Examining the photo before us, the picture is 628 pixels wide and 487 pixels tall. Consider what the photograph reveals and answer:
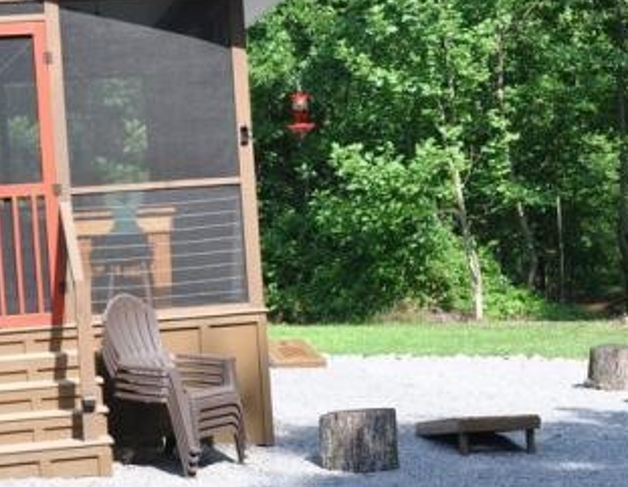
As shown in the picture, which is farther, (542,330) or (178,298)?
(542,330)

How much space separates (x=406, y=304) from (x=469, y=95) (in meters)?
3.24

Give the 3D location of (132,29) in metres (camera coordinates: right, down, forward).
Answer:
(-1.14, -1.35, 8.99)

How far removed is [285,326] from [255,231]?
38.9ft

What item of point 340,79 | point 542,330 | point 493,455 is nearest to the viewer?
point 493,455

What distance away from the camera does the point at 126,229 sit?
901 centimetres

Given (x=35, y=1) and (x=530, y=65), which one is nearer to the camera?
(x=35, y=1)

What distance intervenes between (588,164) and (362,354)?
27.4ft

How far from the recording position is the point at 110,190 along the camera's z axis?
8996 millimetres

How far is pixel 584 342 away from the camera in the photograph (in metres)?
15.5

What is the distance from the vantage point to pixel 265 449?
29.6 feet

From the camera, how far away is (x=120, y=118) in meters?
9.01

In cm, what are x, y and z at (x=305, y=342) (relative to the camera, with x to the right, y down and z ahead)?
(-9, 115, 1643)

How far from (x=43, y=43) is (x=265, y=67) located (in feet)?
39.3

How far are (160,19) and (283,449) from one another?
2.85 meters

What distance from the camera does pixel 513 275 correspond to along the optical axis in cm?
2395

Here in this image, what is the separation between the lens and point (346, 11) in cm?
2029

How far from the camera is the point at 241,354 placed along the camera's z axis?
9.10m

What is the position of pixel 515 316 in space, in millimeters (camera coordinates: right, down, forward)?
(3021, 1087, 20949)

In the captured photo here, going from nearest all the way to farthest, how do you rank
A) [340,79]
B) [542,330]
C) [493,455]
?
[493,455] < [542,330] < [340,79]

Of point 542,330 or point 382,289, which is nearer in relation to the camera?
point 542,330

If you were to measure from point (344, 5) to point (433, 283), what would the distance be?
4378 mm

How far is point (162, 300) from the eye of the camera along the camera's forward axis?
9099mm
